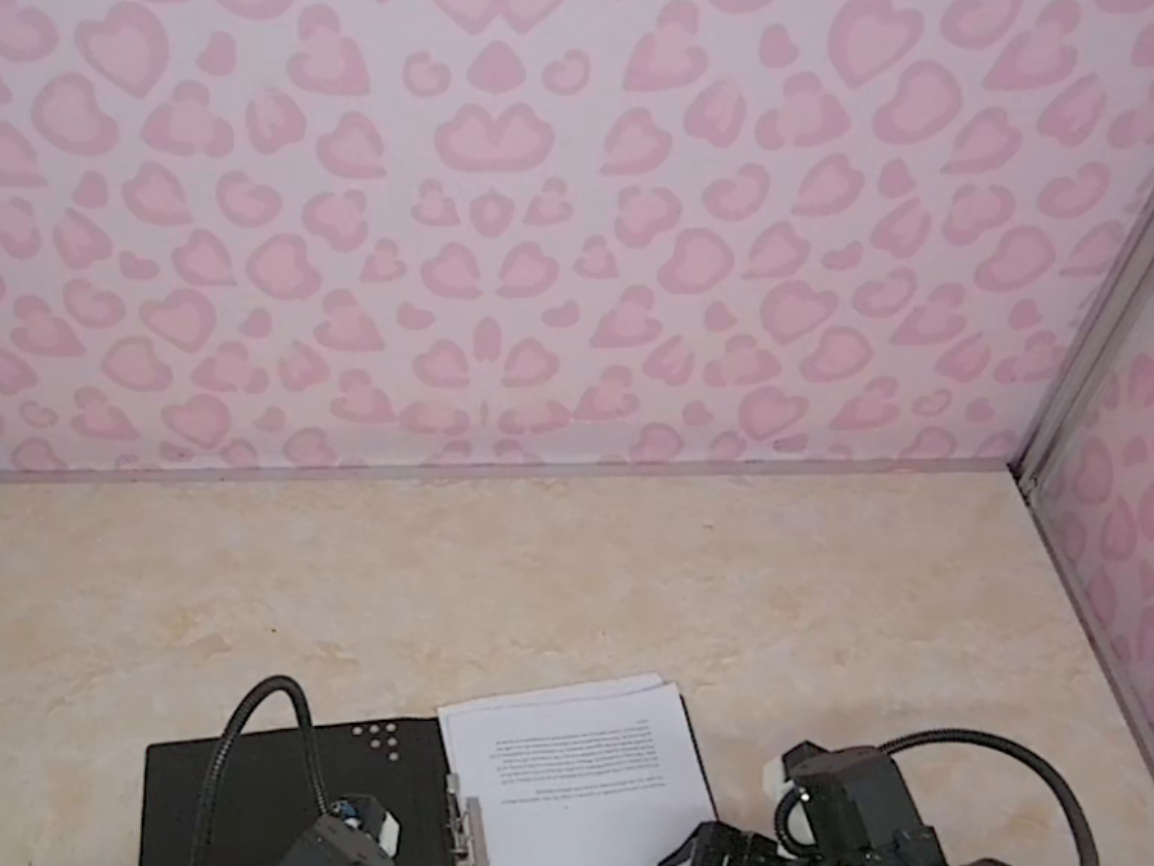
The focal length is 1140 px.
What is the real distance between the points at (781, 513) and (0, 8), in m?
0.862
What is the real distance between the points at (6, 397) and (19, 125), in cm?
31.2
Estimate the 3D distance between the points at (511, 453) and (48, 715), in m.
0.557
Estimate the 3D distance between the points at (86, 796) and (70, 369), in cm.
43.9
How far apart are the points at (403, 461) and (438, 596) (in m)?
0.200
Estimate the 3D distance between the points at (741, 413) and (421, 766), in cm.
52.3
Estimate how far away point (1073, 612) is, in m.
1.158
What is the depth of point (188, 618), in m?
1.117
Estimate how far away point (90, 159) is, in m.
0.991
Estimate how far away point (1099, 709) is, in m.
1.053
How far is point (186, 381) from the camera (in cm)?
117.3
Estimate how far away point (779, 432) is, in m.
1.237
